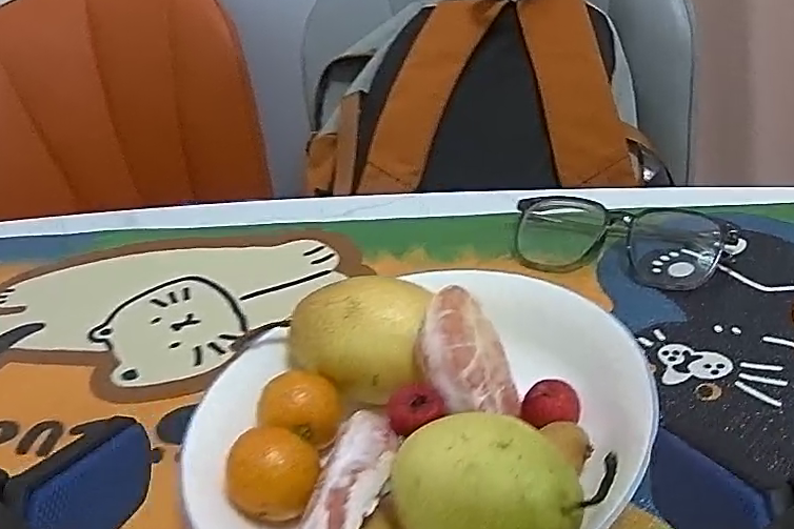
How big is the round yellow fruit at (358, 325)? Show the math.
Real size: about 5.8 cm
Opposite edges: (349, 400), (365, 277)
Size in the image = sqrt((365 - 349)^2 + (400 - 277)^2) = 124 px
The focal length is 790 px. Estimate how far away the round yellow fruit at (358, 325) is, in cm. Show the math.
Depth = focal length * real size / size in the image = 790 * 5.8 / 124 = 37.0 cm
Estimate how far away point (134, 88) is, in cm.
113.7
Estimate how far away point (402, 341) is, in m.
0.348
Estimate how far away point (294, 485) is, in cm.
30.9
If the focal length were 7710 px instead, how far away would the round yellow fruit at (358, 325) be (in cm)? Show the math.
Depth = focal length * real size / size in the image = 7710 * 5.8 / 124 = 360.6 cm
